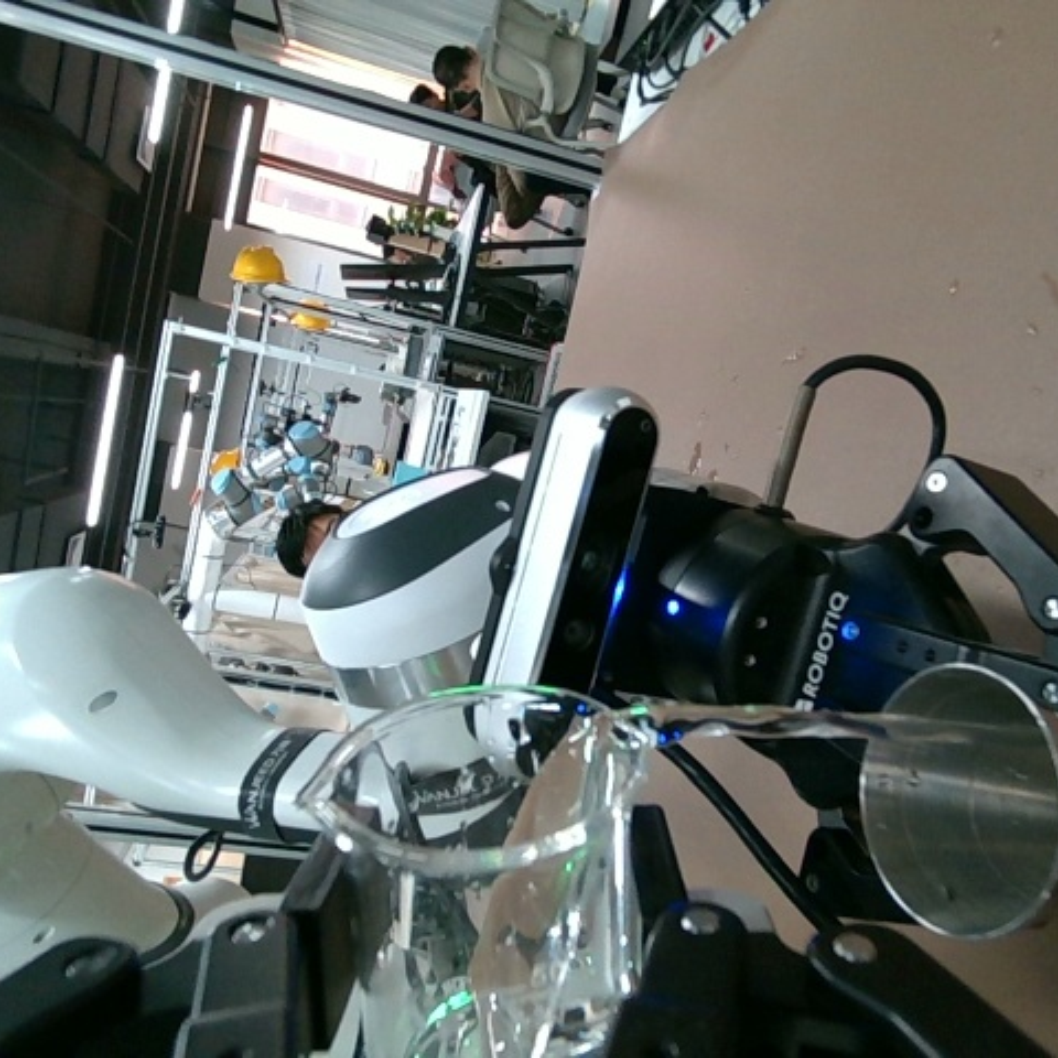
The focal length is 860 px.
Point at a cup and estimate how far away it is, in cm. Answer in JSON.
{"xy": [470, 805], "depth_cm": 15.8}
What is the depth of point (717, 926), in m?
0.114
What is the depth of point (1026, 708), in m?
0.157
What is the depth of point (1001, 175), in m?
0.434
